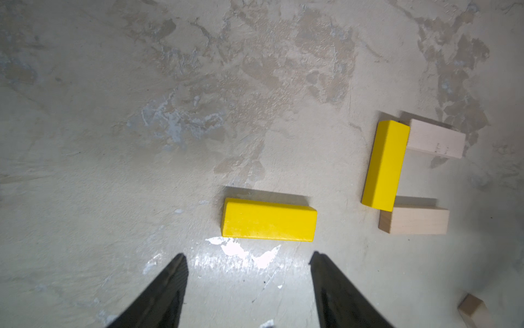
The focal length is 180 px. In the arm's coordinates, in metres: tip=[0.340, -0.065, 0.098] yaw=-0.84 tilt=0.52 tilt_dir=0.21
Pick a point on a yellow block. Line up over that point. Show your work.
Yellow block: at (259, 220)
Going straight down, the gripper lands at: (234, 219)
Gap right in the picture ≈ 0.023 m
Gap up in the picture ≈ -0.003 m
Picture right, in the arm's axes = (cos(yaw), sin(yaw)) = (cos(-0.84), sin(-0.84)) = (0.667, -0.745)
Picture up, in the arm's axes = (-sin(yaw), cos(yaw)) = (0.745, 0.667)
Move = gap right · picture right + gap up · picture up = 0.023 · (0.667, -0.745) + (-0.003) · (0.745, 0.667) = (0.013, -0.019) m
Target = tip + move = (0.340, -0.065) + (0.013, -0.019) = (0.353, -0.084) m
Distance to move = √(0.013² + (-0.019)²) = 0.023 m
Lined up before the move (within 0.02 m)? 0.023 ≥ 0.02, so no
